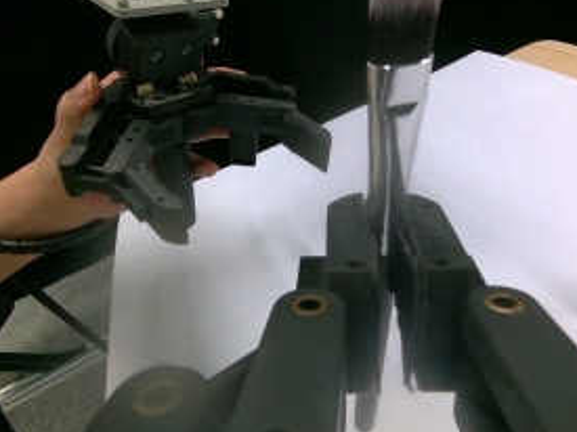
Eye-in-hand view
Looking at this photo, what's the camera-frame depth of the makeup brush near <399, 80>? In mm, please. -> Relative to the camera, the makeup brush near <399, 80> sits at a depth of 76 millimeters.
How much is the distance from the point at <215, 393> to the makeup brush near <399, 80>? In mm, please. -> The distance from the point at <215, 393> to the makeup brush near <399, 80> is 56 millimeters.
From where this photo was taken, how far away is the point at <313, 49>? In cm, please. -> The range from the camera to the point at <313, 49> is 104 centimeters.
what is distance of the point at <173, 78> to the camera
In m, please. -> From the lens, the point at <173, 78> is about 0.27 meters away.
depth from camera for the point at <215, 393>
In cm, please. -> In camera coordinates, the point at <215, 393> has a depth of 6 centimeters.
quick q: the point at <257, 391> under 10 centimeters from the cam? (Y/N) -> Y
